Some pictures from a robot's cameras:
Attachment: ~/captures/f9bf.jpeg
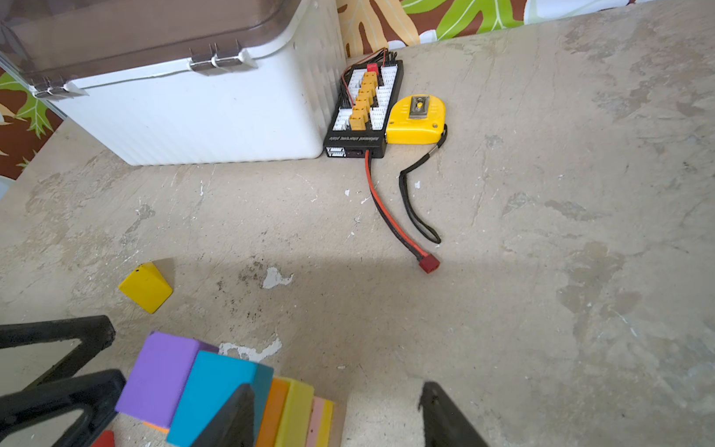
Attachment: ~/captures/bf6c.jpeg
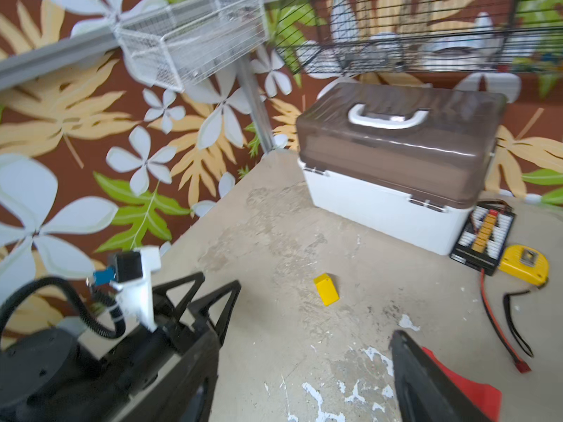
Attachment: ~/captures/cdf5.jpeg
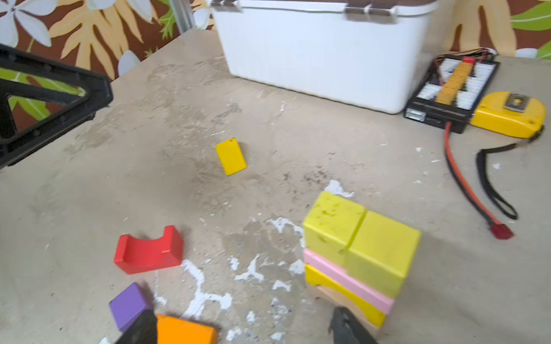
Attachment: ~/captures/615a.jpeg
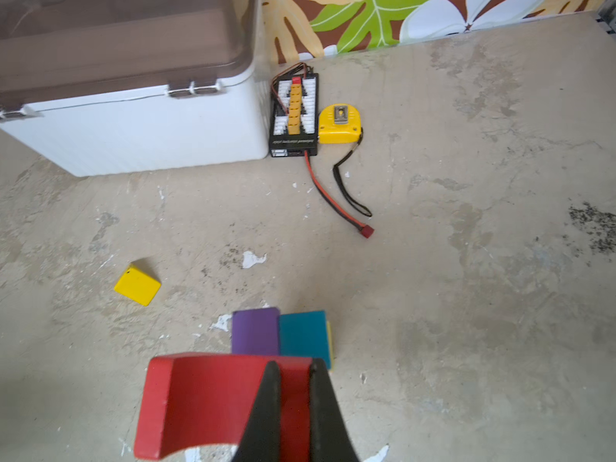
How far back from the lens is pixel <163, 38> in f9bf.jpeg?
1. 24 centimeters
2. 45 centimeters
1

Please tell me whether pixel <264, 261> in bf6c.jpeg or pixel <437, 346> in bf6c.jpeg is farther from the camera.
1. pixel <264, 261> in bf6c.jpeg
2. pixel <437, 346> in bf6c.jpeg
1

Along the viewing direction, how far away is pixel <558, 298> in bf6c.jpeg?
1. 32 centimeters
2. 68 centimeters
1

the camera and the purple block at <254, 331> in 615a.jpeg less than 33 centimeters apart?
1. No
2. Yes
2

